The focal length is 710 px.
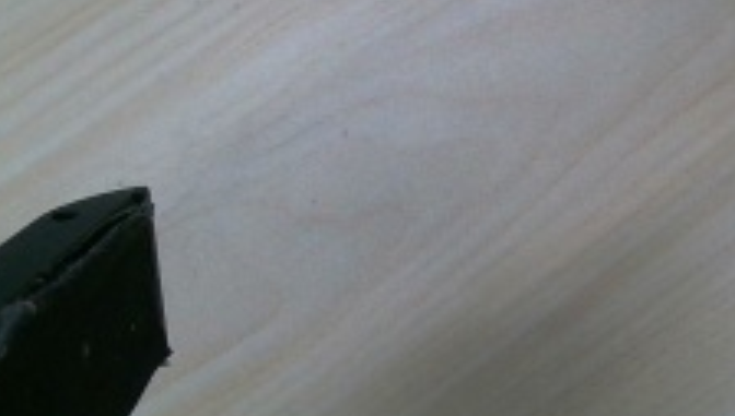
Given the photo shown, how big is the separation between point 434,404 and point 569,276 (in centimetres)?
3.6

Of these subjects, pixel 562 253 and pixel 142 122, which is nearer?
pixel 562 253

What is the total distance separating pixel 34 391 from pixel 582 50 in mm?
116

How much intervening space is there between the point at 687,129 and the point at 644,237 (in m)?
0.02

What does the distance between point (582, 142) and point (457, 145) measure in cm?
2.5

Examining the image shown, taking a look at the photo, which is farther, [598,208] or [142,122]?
[142,122]

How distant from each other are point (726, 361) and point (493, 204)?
0.05m

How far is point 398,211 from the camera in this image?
14.8cm

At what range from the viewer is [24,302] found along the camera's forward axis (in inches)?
2.69

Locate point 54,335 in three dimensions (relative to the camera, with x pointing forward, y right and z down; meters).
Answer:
(0.071, -0.029, 0.012)

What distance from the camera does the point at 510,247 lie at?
0.14 meters

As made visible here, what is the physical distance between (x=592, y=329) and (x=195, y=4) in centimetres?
11.3

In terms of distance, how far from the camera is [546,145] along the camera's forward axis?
0.465 ft

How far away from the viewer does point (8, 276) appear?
0.235 ft

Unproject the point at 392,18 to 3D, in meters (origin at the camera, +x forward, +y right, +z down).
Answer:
(0.154, 0.006, -0.041)

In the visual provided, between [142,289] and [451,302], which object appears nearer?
[142,289]

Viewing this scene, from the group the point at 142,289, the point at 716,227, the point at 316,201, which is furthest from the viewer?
the point at 316,201

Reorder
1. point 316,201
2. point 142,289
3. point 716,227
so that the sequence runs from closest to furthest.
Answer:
point 142,289 → point 716,227 → point 316,201

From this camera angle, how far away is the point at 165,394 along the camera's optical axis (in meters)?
0.15

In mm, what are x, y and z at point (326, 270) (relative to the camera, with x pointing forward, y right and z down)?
(150, -8, 13)

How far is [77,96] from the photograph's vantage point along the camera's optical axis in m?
0.17

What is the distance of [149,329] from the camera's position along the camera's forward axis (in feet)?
0.30

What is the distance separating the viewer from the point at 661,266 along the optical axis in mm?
133
